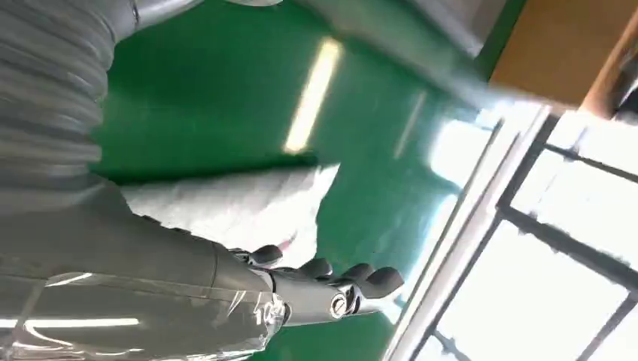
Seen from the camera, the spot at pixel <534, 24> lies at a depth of 15.5 in.
